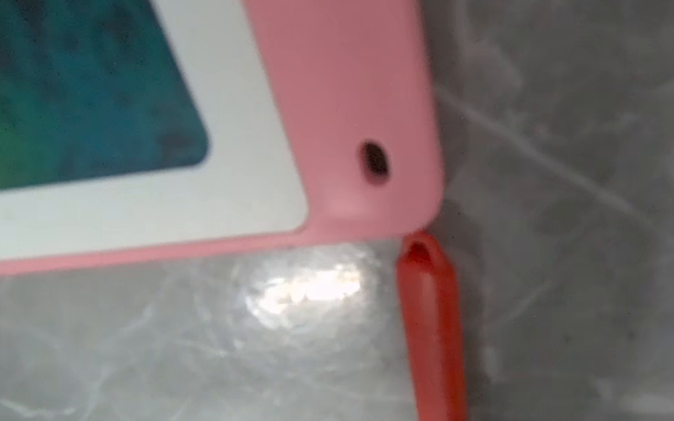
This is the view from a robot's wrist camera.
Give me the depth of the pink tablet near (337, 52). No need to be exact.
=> 5 cm
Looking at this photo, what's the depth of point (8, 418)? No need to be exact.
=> 9 cm
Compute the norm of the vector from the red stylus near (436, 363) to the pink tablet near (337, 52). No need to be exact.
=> 4 cm
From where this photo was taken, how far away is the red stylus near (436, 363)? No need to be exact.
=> 6 cm
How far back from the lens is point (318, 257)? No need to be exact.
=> 6 cm
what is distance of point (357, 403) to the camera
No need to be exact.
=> 7 cm
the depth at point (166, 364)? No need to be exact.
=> 7 cm
